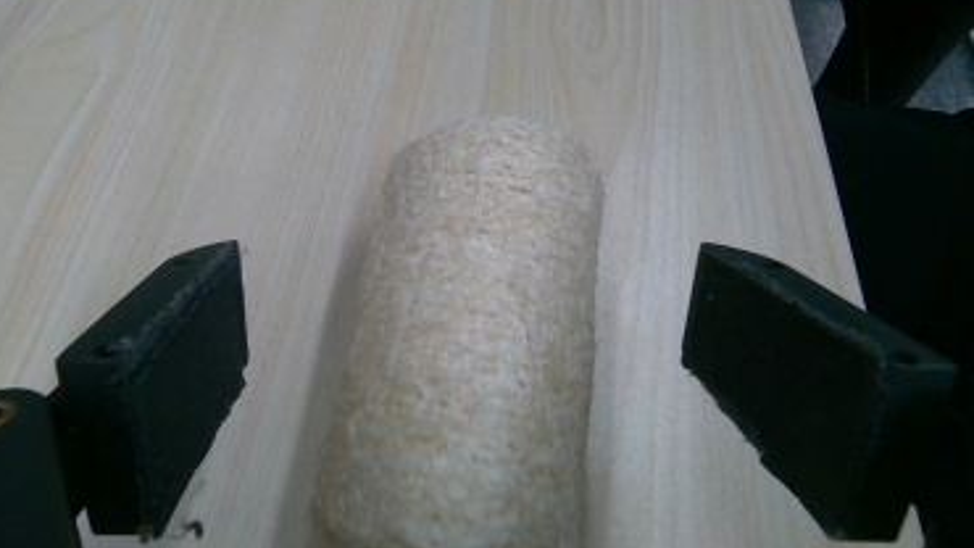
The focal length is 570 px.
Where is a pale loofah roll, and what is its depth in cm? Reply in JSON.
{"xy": [451, 475], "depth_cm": 8.4}
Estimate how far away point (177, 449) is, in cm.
7.2
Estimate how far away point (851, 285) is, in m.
0.153
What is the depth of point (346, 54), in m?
0.189
